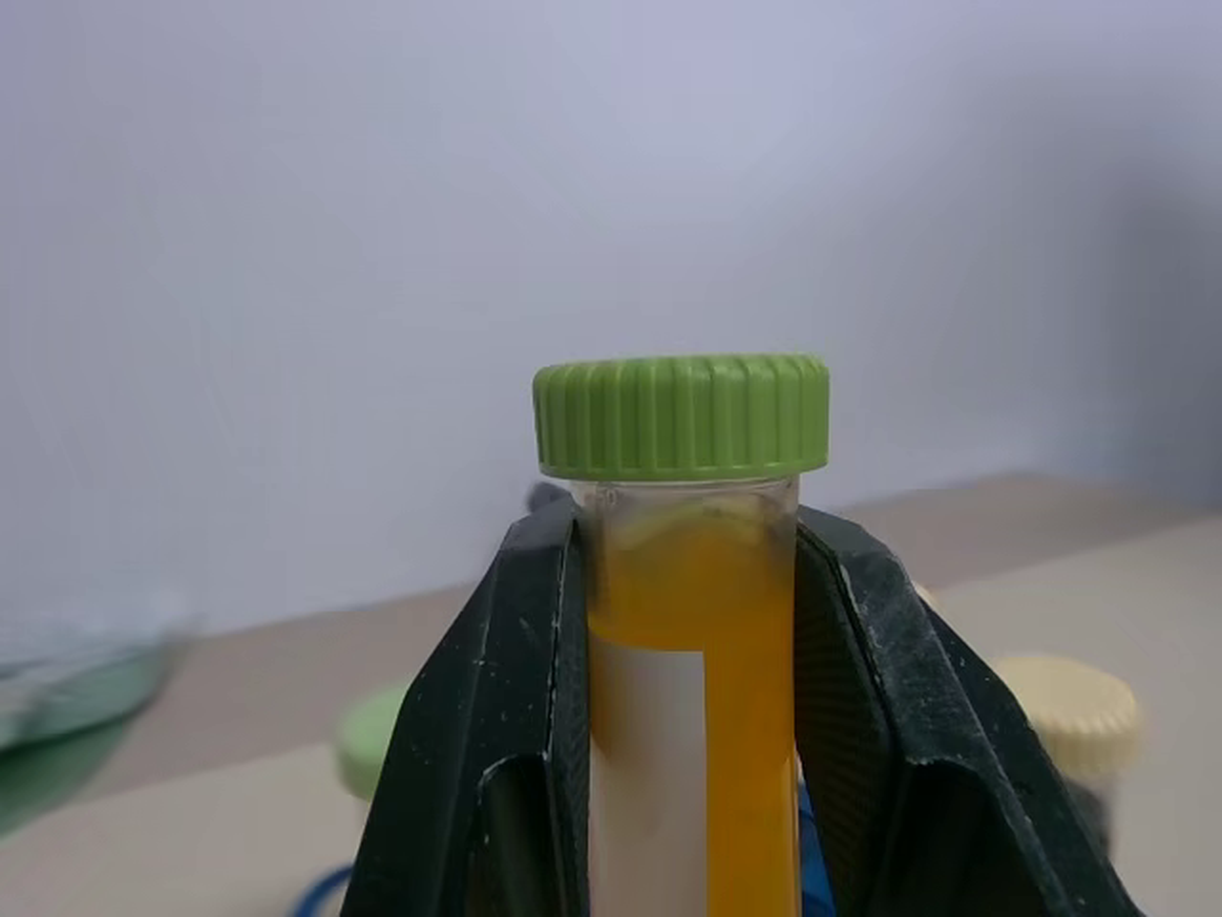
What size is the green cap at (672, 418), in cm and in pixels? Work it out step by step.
True size ≈ 3.2 cm
Edges: (535, 418), (827, 418)
Size in the image = 827 - 535 = 292 px
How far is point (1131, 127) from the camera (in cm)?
79.9
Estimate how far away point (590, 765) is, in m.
0.079
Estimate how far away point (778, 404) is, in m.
0.074
